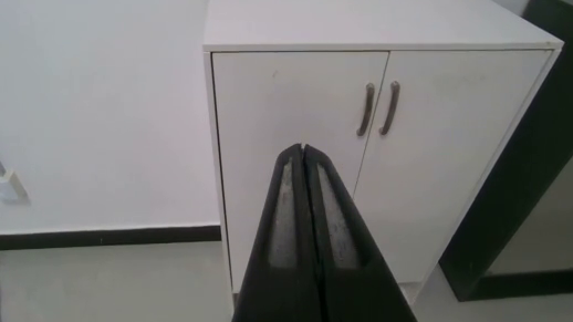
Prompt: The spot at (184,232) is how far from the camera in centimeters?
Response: 108.9 centimetres

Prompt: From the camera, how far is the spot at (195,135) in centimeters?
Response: 87.3 centimetres

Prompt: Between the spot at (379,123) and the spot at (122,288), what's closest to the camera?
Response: The spot at (379,123)

